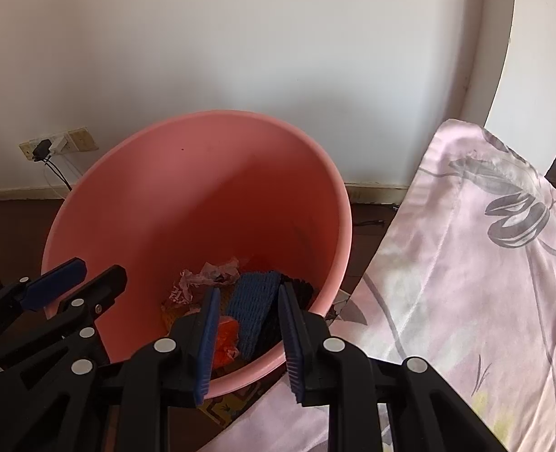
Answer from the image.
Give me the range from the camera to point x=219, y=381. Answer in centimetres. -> Estimated at 11.0 centimetres.
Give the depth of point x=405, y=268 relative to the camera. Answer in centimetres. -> Roughly 16.2 centimetres.
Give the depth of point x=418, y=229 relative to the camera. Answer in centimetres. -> That's 17.7 centimetres.
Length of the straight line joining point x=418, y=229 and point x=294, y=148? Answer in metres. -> It comes to 0.107 metres.
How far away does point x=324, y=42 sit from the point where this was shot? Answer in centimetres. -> Depth: 43.9 centimetres.
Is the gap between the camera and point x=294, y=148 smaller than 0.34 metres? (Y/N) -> Y
